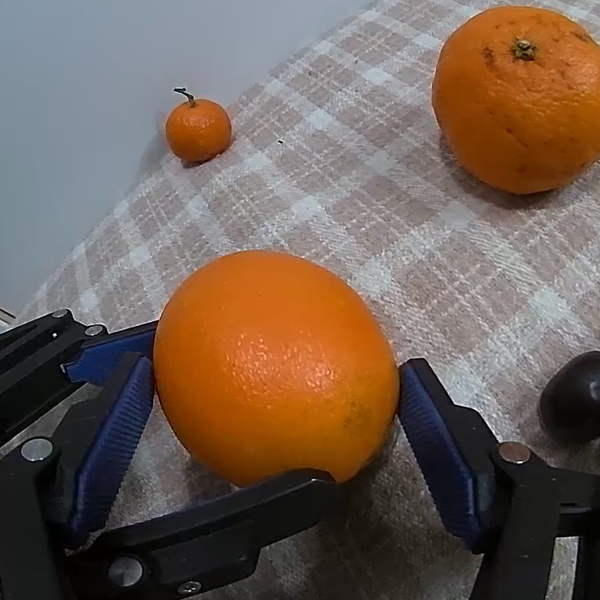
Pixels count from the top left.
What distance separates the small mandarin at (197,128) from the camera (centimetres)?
Around 22.7 centimetres
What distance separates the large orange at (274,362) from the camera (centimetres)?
Around 9.3 centimetres
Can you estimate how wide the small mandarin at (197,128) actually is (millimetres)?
Around 39 millimetres
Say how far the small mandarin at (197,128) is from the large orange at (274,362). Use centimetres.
Around 16.6 centimetres
